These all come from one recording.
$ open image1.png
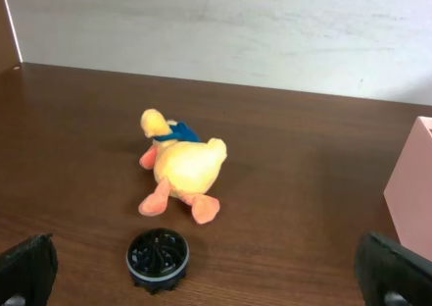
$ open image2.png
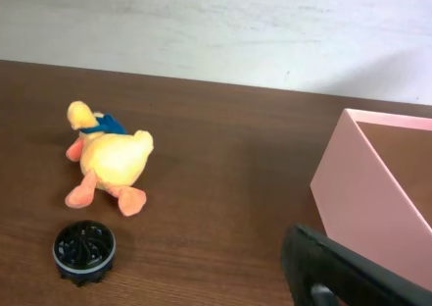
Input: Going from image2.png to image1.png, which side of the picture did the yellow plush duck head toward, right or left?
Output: right
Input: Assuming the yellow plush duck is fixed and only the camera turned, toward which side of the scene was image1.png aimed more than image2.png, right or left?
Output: left
